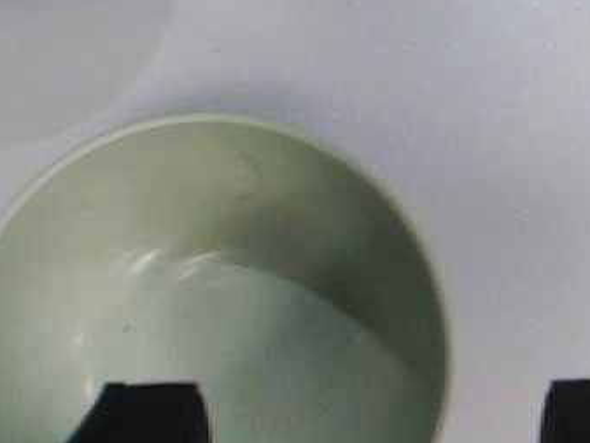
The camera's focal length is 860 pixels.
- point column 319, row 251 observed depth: 26 cm
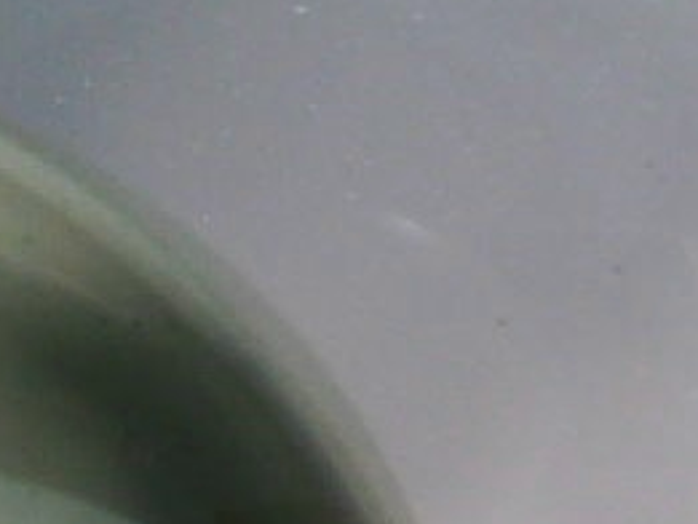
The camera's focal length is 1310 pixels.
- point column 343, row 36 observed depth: 21 cm
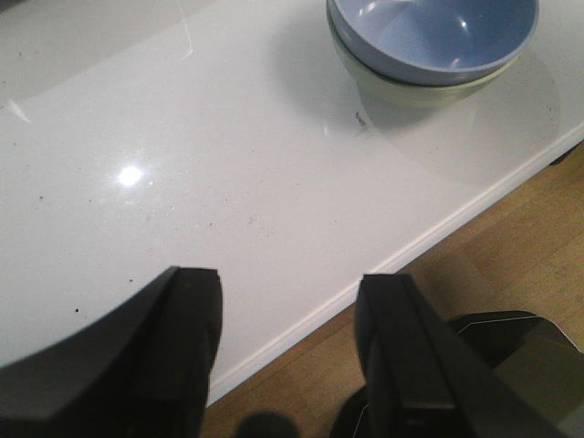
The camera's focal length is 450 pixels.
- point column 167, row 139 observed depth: 33 cm
